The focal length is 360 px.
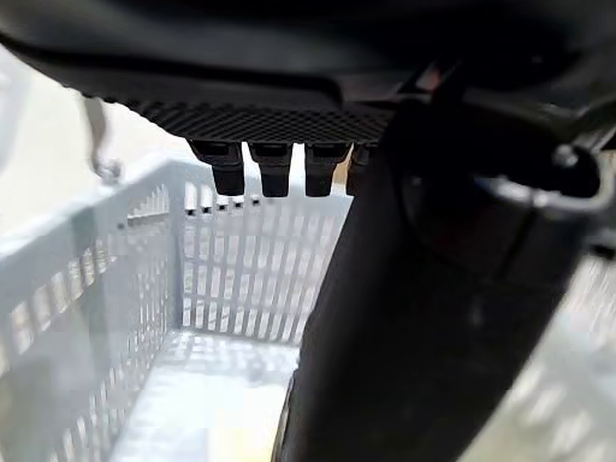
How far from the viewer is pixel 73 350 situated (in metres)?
0.20

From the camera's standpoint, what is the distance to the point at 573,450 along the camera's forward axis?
0.18 metres

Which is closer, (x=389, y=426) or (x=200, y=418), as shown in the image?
(x=389, y=426)

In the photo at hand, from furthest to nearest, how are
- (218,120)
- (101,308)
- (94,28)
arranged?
(101,308) → (218,120) → (94,28)

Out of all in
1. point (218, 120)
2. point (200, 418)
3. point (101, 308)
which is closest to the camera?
point (218, 120)

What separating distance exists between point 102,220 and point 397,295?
8.08 inches

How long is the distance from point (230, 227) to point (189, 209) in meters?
0.04

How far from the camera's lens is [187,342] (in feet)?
1.18

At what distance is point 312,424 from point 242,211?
0.863 ft

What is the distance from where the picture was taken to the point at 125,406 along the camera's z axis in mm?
277

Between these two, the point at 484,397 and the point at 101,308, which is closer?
the point at 484,397

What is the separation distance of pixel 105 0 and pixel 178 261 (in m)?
0.31

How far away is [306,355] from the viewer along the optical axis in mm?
87

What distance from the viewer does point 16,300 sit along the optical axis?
6.36 inches

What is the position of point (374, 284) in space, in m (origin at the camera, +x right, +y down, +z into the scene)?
(0.012, 0.010, 0.065)

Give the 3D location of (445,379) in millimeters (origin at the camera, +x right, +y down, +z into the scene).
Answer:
(25, 27, 67)

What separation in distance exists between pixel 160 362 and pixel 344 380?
1.008 ft

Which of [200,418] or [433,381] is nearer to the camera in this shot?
[433,381]

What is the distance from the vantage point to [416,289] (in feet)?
0.20

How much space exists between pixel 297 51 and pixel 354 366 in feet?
0.20

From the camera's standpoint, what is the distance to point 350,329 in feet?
0.23

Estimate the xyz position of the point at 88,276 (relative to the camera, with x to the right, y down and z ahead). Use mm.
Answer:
(-125, 26, 206)

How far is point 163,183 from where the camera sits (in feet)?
0.98
